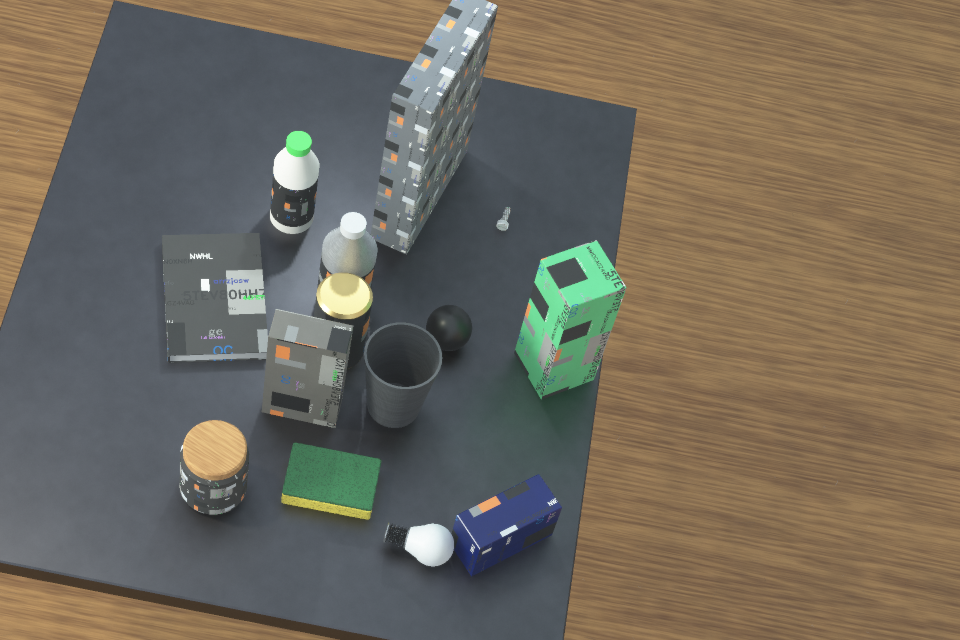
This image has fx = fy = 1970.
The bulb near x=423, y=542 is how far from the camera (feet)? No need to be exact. Around 7 feet.
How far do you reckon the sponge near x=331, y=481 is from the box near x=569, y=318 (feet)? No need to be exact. Straight line: 1 foot.
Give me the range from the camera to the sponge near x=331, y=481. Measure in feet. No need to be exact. Roughly 7 feet.
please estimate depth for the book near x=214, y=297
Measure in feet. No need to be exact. 8 feet, roughly.
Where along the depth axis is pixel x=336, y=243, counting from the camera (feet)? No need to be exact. Depth: 8 feet.
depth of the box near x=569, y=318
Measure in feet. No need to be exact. The box near x=569, y=318 sits about 7 feet away.
